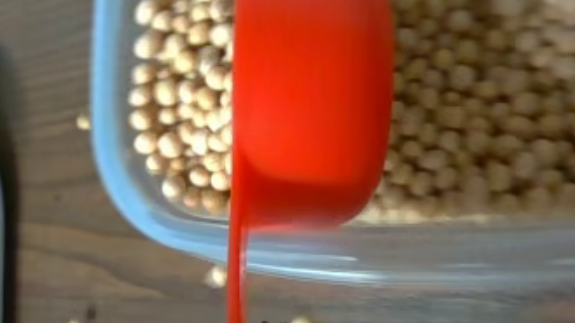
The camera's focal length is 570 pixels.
[request] Distance of the point at (420, 203) from the lens? Use mm.
[reply] 145 millimeters
[request] Distance of the point at (55, 297) from the lens? Use mm.
[reply] 266 millimeters
[request] Distance of the point at (416, 91) from the lens? Use mm.
[reply] 148 millimeters
[request] Distance of the point at (119, 191) from the lens? Use mm.
[reply] 157 millimeters
[request] Distance of the point at (123, 187) from the lens? Use mm.
[reply] 157 millimeters
[request] Distance of the point at (39, 154) from the lens? Use mm.
[reply] 283 millimeters
[request] What distance is there between the point at (39, 154) and the point at (55, 297)? Use mm.
[reply] 74 millimeters
